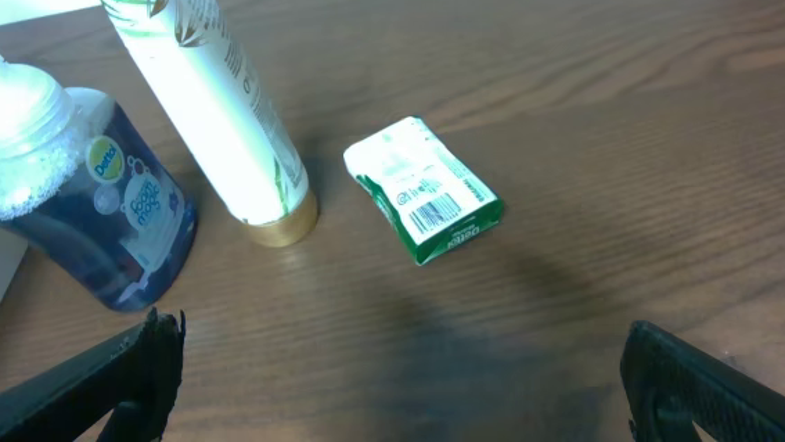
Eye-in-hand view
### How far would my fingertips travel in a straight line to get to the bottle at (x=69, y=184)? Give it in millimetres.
183 millimeters

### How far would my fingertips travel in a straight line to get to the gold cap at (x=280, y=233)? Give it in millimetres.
178 millimeters

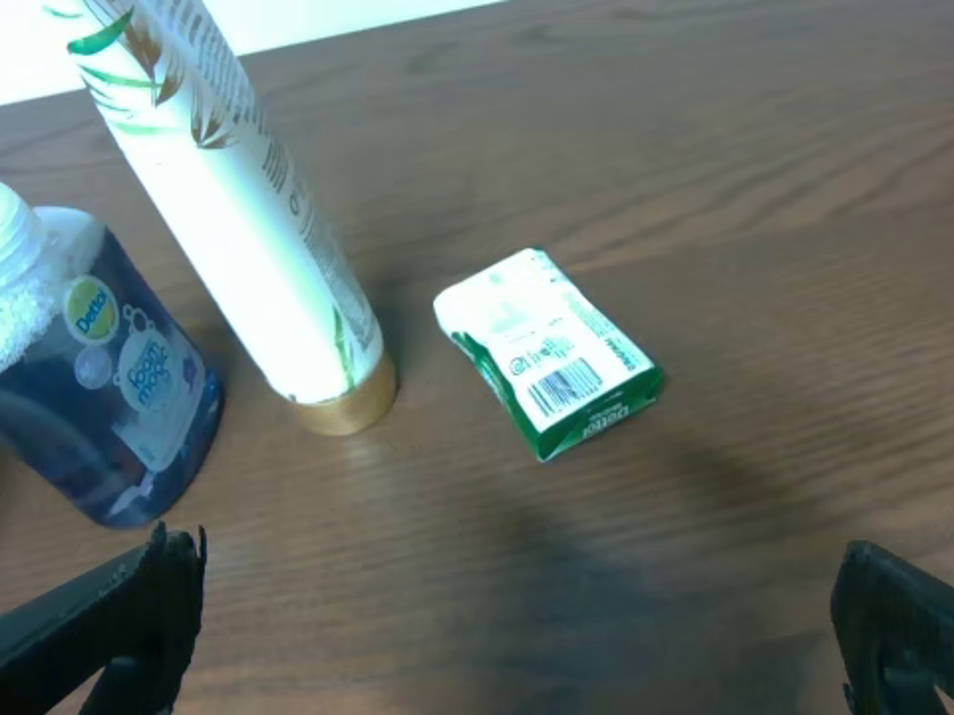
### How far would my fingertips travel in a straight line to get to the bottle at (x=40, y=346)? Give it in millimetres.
183 millimeters

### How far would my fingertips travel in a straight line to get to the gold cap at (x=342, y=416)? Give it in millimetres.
178 millimeters

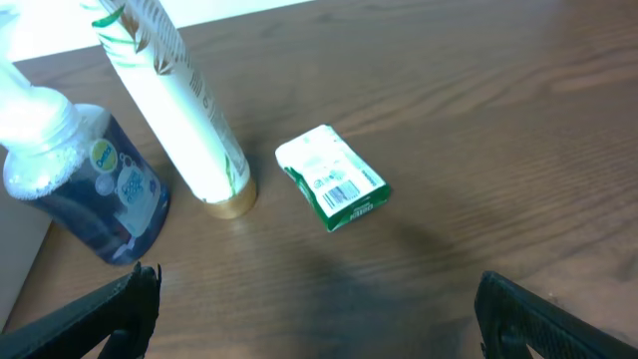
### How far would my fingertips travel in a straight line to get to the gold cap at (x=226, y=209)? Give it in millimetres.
178 millimeters

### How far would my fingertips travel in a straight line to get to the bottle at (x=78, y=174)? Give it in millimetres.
183 millimeters

